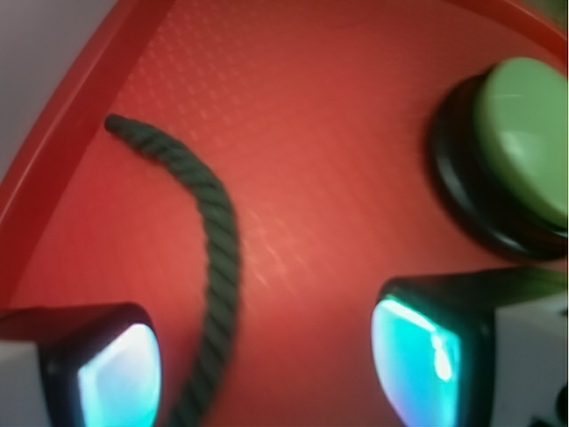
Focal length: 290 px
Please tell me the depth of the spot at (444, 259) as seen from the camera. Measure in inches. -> 4.6in
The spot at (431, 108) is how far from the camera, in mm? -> 135mm
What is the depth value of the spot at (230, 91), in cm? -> 13.5cm
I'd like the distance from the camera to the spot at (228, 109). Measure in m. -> 0.132m
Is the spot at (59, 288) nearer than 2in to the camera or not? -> no
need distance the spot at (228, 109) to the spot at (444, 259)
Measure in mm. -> 113mm
